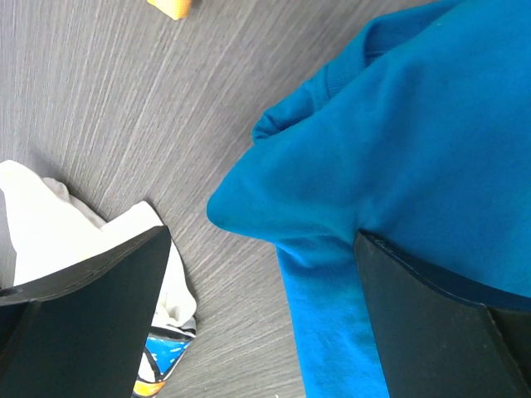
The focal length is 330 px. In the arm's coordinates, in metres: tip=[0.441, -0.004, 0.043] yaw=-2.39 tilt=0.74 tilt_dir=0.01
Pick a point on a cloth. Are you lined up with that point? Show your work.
Cloth: pixel (402, 144)
Where the gripper would land if lowered straight down: (260, 237)
Gap right in the image ≈ 0.052 m
Gap up in the image ≈ 0.048 m
Image right, in the arm's axes = (cos(yaw), sin(yaw)) = (cos(-2.39), sin(-2.39)) = (-0.731, -0.683)
Image up, in the arm's axes = (-sin(yaw), cos(yaw)) = (0.683, -0.731)
Move = gap right · image right + gap up · image up = 0.052 · (-0.731, -0.683) + 0.048 · (0.683, -0.731) = (-0.005, -0.071) m
Target = tip + move = (0.441, -0.004) + (-0.005, -0.071) = (0.436, -0.075) m
Distance to move = √((-0.005)² + (-0.071)²) = 0.071 m
Lined up (within 0.02 m)? 0.071 ≥ 0.02, so no
